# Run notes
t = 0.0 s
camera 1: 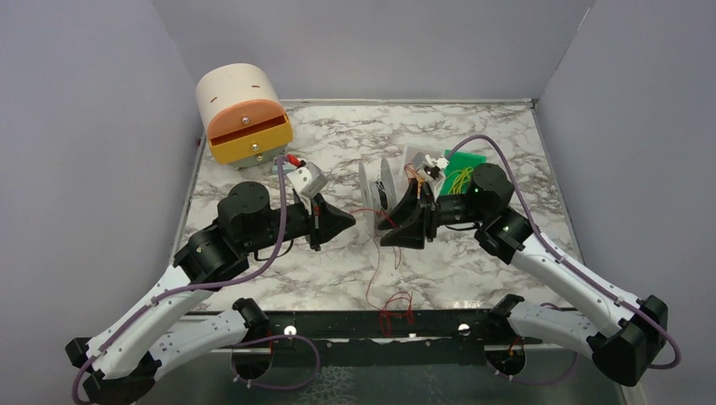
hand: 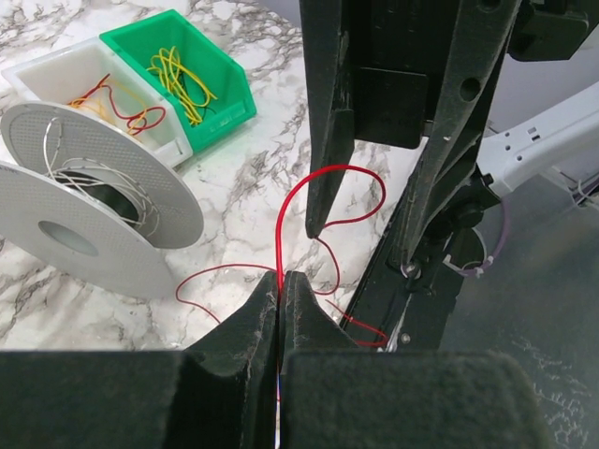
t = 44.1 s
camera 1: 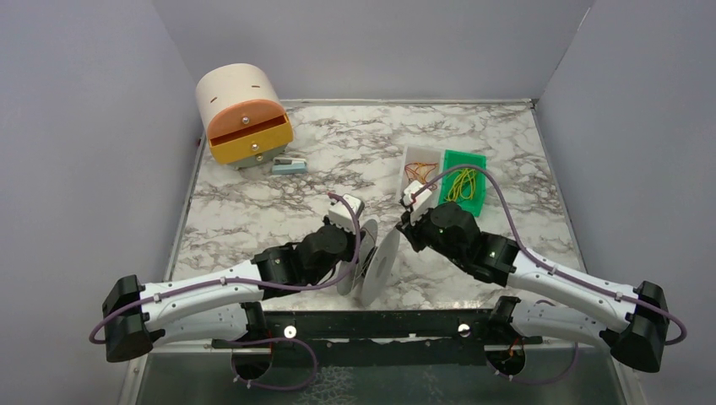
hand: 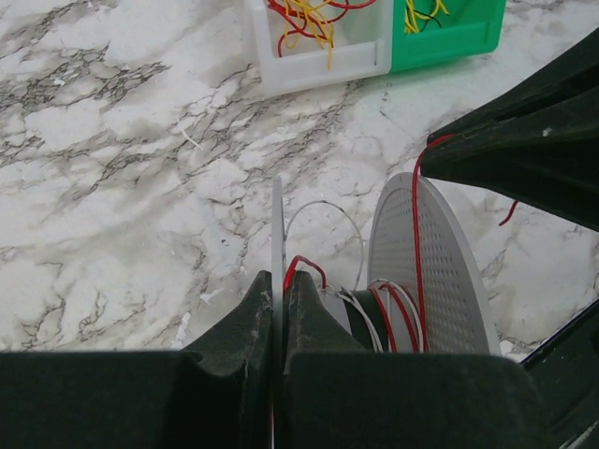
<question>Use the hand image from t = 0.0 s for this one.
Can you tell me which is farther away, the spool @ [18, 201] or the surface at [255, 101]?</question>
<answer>the surface at [255, 101]</answer>
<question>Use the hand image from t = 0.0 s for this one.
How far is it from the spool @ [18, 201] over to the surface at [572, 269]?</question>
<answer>0.757 m</answer>
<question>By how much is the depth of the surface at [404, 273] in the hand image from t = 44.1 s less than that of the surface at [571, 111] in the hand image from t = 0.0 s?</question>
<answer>0.239 m</answer>
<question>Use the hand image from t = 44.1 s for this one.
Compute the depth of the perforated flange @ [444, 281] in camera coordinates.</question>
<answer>0.150 m</answer>
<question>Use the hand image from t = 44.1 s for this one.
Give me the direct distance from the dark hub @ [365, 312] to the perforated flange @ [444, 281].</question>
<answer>0.053 m</answer>
